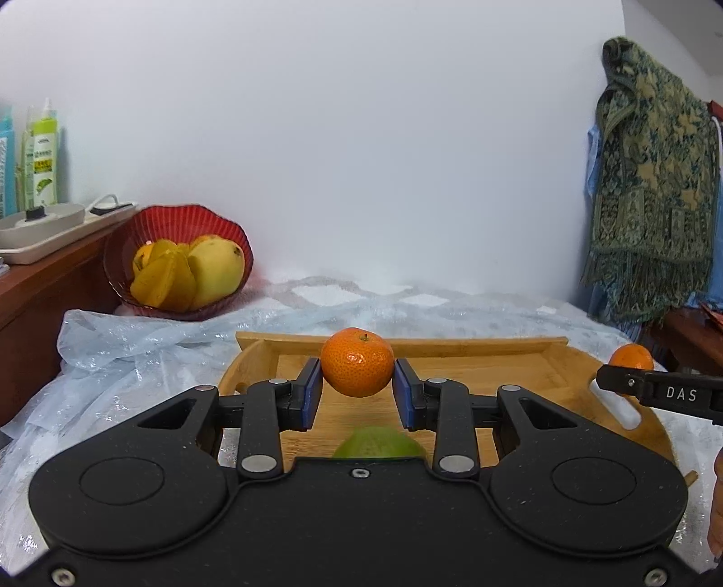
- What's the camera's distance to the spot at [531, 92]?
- about 52.9 cm
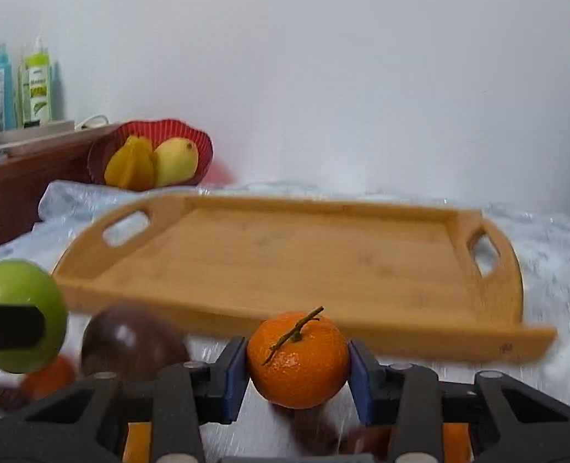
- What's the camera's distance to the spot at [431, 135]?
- about 69.7 cm
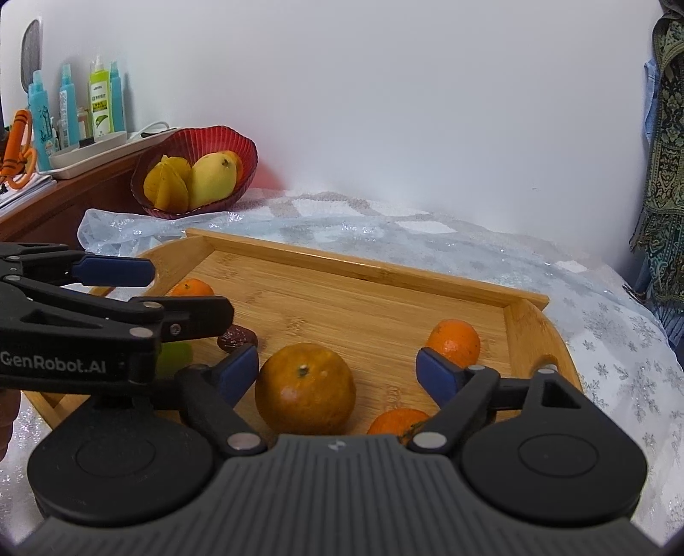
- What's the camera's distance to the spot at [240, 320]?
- about 24.1 cm
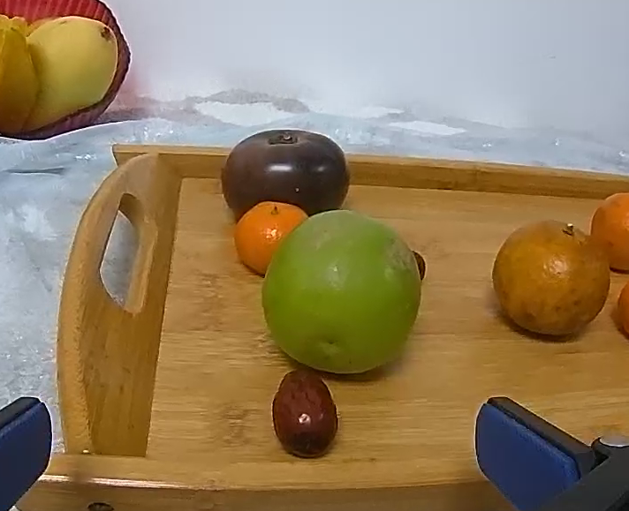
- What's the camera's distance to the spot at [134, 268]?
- about 29.0 cm
